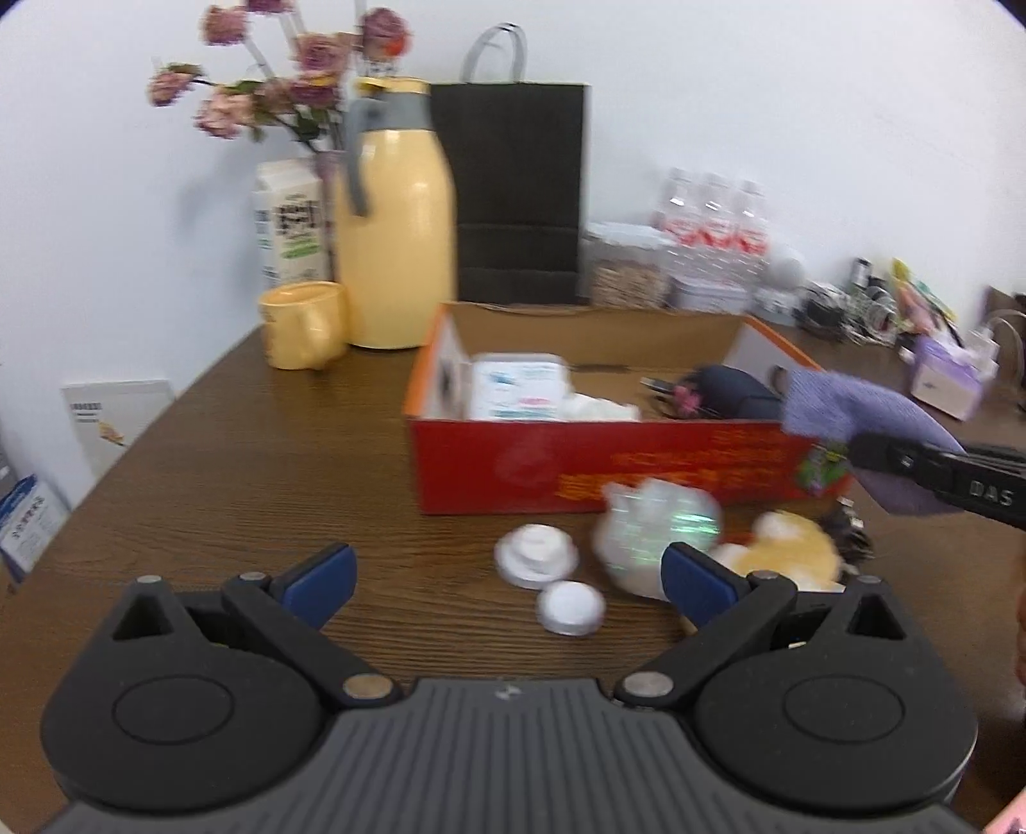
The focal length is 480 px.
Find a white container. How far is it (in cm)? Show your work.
Pixel: (520, 389)
Opposite edges: (471, 387), (571, 387)
Span in pixels = 571 - 471 = 100 px
Actual span ≈ 6.4 cm
Distance from the camera = focal length · actual span / span in pixels = 480 · 6.4 / 100 = 30.7 cm
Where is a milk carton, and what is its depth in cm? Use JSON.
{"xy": [289, 225], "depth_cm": 52.2}
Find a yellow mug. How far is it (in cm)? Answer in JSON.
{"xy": [305, 324], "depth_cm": 43.7}
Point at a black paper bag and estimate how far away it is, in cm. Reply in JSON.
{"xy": [520, 193], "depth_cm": 57.4}
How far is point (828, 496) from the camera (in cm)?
30.9
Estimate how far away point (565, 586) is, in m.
0.238
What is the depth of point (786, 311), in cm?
70.8
